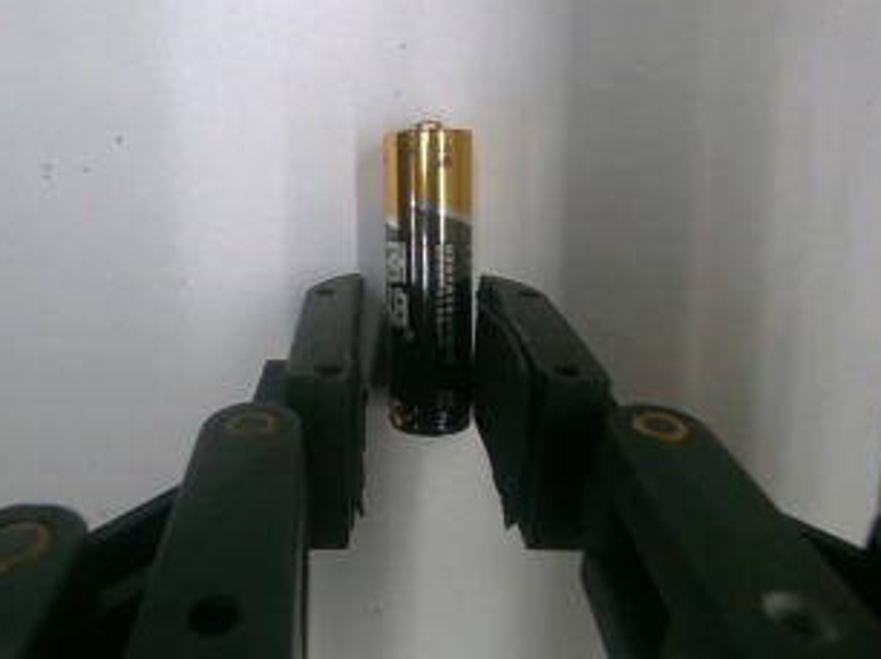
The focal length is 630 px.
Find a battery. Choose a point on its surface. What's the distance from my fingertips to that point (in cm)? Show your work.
Where the fingertips would meet: pixel (419, 350), depth ≈ 11.2 cm
Battery: pixel (427, 151), depth ≈ 9.5 cm
Forward = object depth - fingertip depth = 9.5 - 11.2 = -1.7 cm
Right of the fingertips ≈ 0.0 cm
Down from the fingertips ≈ -3.1 cm
Total distance = sqrt(forward^2 + right^2 + down^2) = sqrt((-1.7)^2 + 0.0^2 + (-3.1)^2) = 3.5 cm
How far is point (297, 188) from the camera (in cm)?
10.6
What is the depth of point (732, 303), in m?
0.116
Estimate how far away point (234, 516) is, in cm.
5.7
